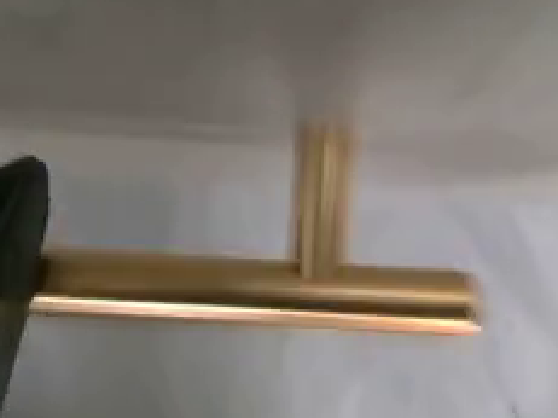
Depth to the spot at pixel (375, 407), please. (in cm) About 57 cm.
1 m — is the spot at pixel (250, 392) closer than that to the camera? yep
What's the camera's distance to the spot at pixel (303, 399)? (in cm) It's 56 cm away.
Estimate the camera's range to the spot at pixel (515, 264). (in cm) Approximately 57 cm.
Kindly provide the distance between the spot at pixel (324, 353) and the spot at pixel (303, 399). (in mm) It's about 36 mm.
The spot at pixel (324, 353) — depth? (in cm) 56 cm or so.
